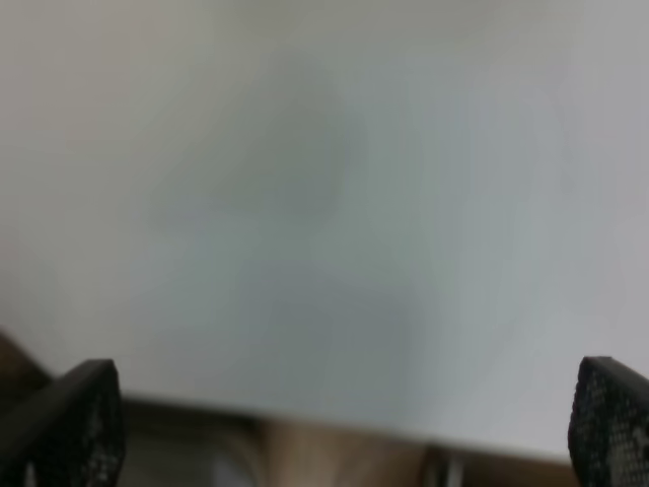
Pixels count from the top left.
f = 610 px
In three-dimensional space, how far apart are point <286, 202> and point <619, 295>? 16.0 centimeters
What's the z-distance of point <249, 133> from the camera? 29.0 centimeters
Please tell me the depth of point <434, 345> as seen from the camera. 28.7 centimeters
